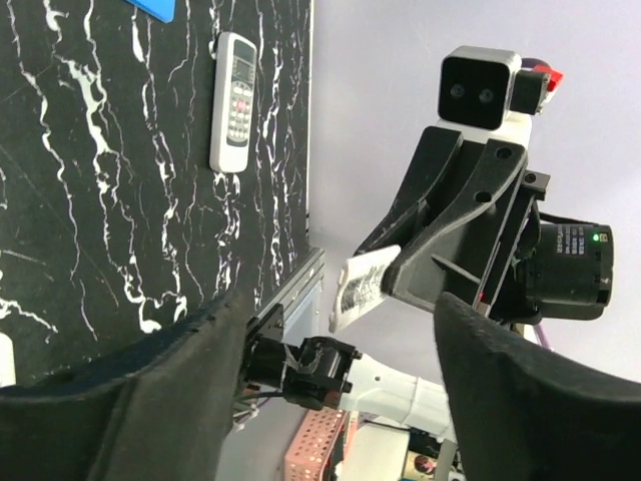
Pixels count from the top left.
Measure longest side of the white remote seen at column 235, row 49. Round it. Write numbers in words. Answer: Five inches.
